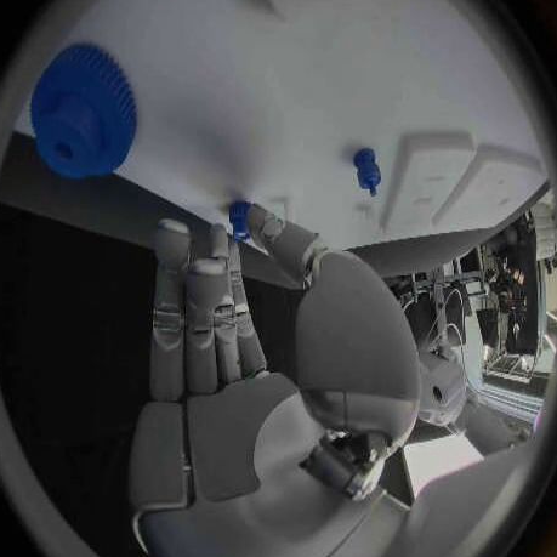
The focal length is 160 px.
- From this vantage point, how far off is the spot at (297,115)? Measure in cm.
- 6.2 cm.
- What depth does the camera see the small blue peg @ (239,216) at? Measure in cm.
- 12.0 cm.
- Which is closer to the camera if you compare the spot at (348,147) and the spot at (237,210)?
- The spot at (348,147).
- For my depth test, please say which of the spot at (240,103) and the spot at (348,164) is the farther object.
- The spot at (348,164).
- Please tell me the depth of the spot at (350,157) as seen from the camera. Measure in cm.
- 8.5 cm.
